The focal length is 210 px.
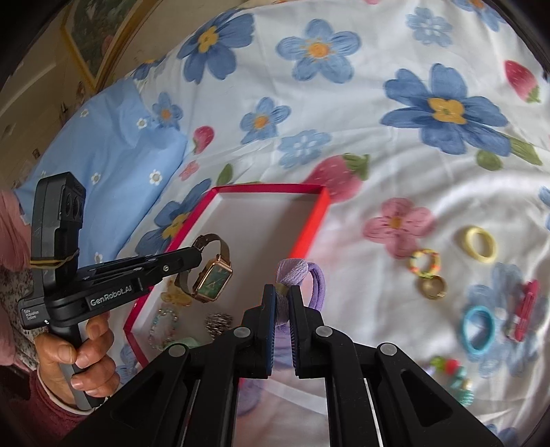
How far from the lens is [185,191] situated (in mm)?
523

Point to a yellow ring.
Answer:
(480, 244)

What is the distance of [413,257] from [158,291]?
348 millimetres

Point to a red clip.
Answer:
[524, 309]

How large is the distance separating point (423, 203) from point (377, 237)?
71 mm

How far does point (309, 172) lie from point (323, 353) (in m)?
0.320

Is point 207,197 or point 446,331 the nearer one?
point 446,331

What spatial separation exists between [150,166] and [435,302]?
2.463 ft

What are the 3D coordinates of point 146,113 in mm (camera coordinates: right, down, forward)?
(-534, -495, 628)

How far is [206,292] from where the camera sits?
0.159m

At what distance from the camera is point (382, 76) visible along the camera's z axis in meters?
0.309

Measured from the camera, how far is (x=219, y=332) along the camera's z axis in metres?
0.195

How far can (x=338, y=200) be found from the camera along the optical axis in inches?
10.83

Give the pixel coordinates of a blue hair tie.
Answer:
(478, 330)

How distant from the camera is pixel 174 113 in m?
0.586

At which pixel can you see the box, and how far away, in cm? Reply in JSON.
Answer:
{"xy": [318, 220], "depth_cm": 22.3}

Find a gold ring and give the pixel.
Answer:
[431,287]

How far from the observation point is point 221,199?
1.188ft

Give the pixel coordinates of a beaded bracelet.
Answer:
[162, 327]

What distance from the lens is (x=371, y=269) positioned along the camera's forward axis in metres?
0.191

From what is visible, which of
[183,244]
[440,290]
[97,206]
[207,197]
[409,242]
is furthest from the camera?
[97,206]

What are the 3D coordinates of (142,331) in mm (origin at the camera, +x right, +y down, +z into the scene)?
(-211, 149, 254)

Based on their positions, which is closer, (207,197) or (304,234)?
(304,234)
